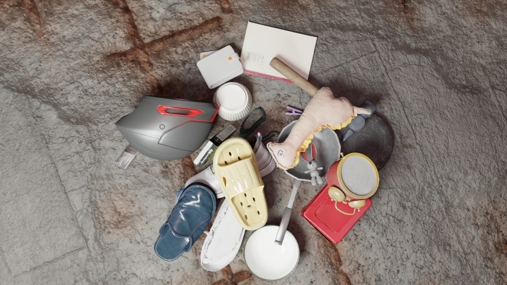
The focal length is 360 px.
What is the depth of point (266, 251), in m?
0.978
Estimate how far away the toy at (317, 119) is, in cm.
95.8
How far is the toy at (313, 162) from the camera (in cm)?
96.6
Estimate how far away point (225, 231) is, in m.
0.975
